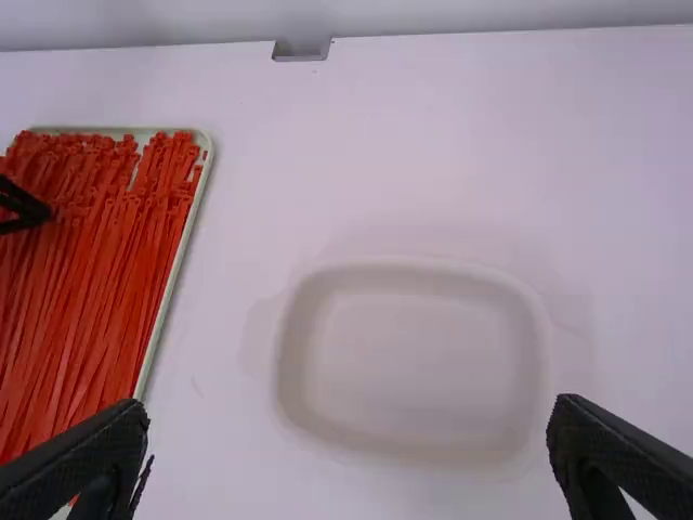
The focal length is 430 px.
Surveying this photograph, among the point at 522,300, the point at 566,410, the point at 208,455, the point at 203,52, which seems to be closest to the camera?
the point at 566,410

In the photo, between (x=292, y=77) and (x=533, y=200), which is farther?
(x=292, y=77)

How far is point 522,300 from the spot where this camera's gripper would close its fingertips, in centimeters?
23.0

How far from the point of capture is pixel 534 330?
283mm

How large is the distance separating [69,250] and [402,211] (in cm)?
32.4

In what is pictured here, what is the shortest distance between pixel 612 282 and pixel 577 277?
24 mm

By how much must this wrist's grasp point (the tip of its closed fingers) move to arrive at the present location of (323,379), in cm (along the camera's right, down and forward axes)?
(-2.0, 5.5, 23.6)

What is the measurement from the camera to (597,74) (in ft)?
1.248

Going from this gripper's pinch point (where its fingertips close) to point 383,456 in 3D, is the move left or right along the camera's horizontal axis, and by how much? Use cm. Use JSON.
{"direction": "right", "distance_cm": 2.3}

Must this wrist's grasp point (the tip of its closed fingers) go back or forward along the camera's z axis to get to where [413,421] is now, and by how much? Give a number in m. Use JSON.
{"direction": "forward", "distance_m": 0.213}

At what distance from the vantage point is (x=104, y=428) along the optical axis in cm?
7.9

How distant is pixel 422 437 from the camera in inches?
11.92

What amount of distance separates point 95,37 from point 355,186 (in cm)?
42.1

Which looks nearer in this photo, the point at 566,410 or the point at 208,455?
the point at 566,410

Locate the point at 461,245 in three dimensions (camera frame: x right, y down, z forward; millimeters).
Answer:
(94, -16, 350)

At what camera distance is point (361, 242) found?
14.54 inches

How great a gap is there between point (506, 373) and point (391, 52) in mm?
333

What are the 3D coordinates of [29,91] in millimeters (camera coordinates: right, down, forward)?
(-396, -216, 524)

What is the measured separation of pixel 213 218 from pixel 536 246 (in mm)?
289

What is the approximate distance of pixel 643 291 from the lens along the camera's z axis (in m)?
0.309

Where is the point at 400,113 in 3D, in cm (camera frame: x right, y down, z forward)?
(5.0, -14.6, 40.8)

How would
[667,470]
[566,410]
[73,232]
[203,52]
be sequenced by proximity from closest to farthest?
[667,470]
[566,410]
[73,232]
[203,52]

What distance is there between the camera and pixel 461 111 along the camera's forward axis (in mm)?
395

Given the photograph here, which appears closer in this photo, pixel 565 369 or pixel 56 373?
pixel 565 369

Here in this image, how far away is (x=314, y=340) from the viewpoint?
34.1 centimetres

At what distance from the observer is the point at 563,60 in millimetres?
393

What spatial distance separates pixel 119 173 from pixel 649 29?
53.0 cm
